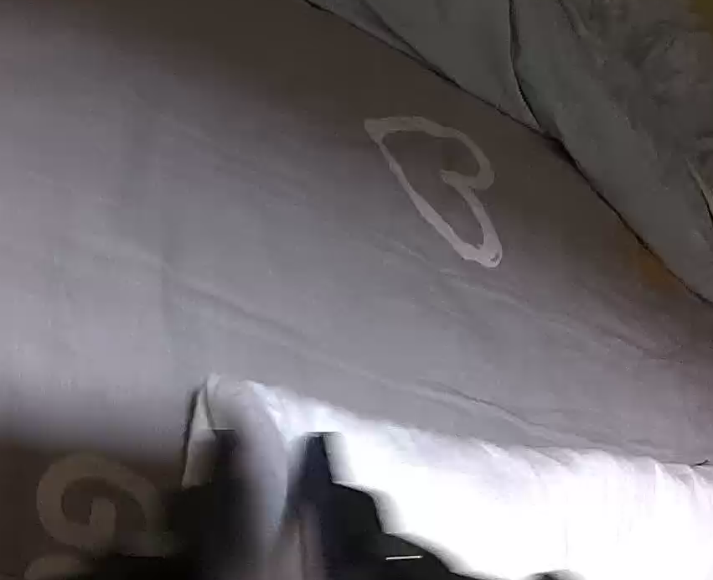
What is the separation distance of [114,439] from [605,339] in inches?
12.84

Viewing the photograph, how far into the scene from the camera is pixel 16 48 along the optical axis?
0.575ft

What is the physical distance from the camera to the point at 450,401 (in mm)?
211

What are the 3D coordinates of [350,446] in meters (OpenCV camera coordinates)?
(-0.001, 0.050, 0.160)

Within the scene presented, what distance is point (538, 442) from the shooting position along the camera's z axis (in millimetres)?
230

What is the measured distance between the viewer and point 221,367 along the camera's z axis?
0.158 meters

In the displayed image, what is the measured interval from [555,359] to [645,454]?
111mm

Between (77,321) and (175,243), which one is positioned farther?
(175,243)

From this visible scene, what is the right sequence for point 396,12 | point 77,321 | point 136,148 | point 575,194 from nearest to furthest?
point 77,321 < point 136,148 < point 396,12 < point 575,194

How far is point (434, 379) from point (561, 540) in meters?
0.086

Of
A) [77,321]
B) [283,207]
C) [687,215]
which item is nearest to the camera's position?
[77,321]

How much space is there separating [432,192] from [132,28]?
195 millimetres

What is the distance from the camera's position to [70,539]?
104 mm

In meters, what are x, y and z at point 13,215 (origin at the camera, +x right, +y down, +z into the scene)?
(-0.109, -0.026, 0.139)

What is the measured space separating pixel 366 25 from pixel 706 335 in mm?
519

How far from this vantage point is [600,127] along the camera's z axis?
461 mm

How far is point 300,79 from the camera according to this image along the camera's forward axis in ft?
0.967

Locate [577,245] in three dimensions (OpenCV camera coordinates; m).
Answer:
(0.188, -0.038, 0.406)

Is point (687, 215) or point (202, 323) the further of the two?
point (687, 215)

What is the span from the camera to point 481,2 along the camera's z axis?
0.408 m

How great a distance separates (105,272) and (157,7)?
0.197 meters

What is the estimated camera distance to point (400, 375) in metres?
0.203

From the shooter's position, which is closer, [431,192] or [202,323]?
[202,323]
